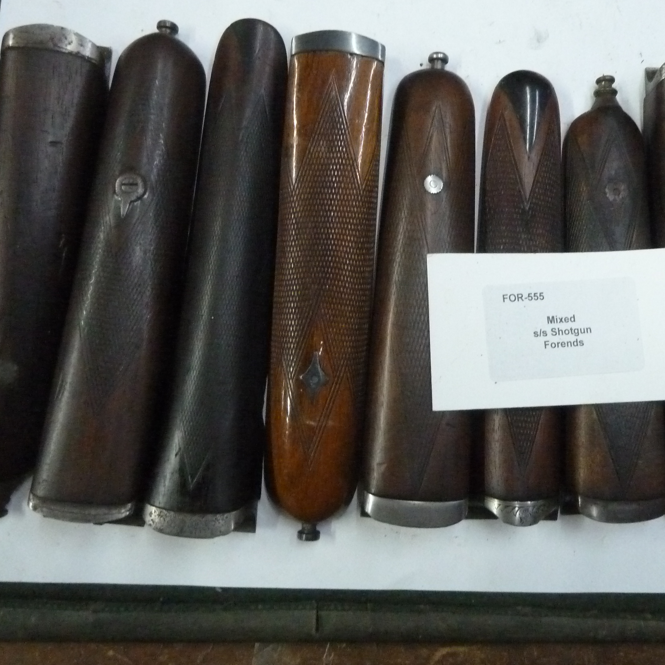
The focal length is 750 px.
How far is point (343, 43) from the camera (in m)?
0.300
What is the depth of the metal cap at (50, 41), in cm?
29.5
